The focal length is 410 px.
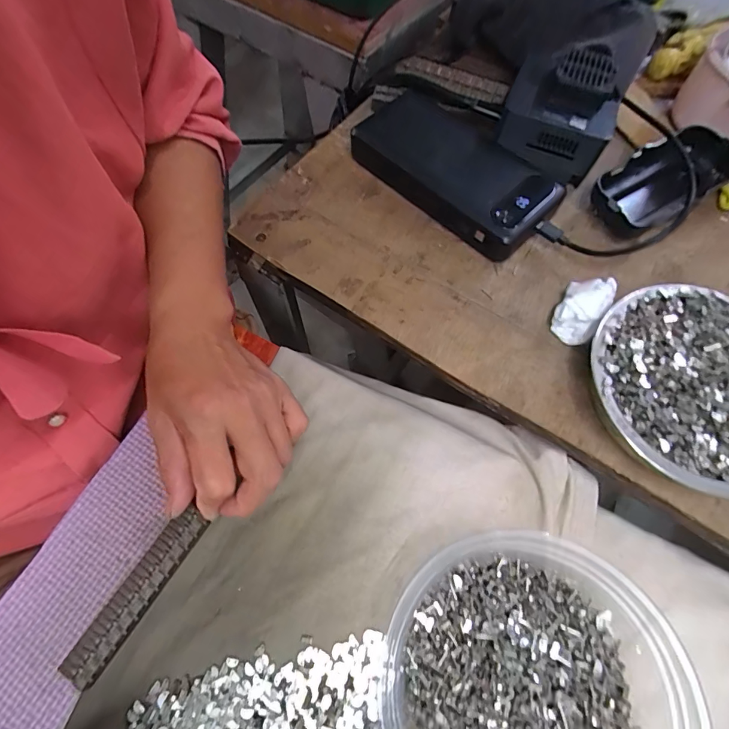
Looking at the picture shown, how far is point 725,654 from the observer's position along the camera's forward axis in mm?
228

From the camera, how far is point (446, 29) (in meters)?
0.381

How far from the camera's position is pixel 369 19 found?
1.370ft

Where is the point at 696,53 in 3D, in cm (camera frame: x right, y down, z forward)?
(25.8, -24.2, 31.9)

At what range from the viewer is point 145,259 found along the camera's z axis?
0.897 ft

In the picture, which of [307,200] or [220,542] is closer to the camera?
[220,542]

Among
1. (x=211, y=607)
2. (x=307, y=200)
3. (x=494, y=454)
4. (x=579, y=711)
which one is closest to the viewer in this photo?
(x=579, y=711)

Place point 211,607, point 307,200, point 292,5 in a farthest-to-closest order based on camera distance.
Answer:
point 292,5 → point 307,200 → point 211,607

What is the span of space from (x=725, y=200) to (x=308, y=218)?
304mm

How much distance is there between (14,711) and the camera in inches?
8.24

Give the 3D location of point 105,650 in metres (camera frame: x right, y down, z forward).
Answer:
(-0.133, 0.147, 0.211)

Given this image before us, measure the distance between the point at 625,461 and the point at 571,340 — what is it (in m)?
0.077

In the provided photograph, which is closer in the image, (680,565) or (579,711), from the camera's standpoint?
(579,711)

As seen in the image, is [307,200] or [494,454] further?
[307,200]

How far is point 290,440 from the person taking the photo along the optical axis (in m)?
0.243

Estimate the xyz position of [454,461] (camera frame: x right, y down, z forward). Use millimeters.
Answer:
(57, 62, 261)

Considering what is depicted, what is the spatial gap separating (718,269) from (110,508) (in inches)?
17.00

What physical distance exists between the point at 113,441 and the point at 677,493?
1.156ft

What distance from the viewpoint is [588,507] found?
0.258 metres

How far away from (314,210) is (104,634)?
0.291 m

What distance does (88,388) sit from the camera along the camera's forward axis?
284mm

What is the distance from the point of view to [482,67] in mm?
349

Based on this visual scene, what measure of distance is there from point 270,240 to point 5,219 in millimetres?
151
